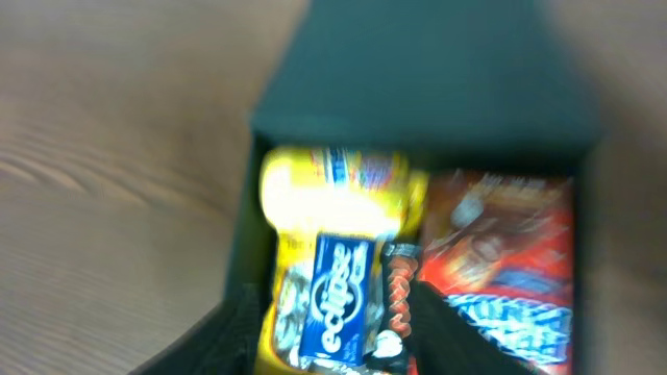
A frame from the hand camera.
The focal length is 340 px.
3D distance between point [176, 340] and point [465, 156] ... 26.5 cm
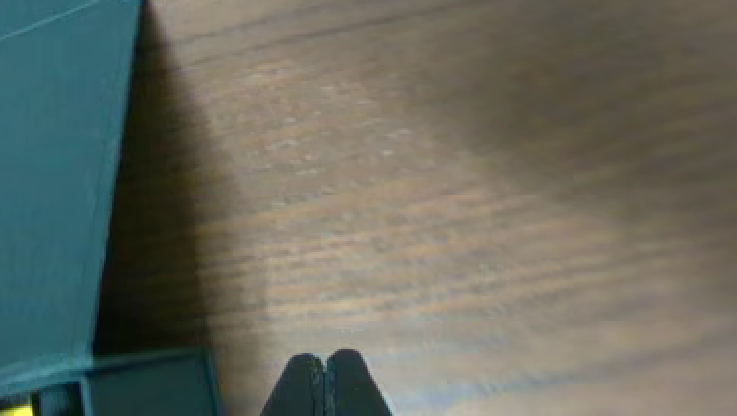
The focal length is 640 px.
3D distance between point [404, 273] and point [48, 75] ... 17.5 cm
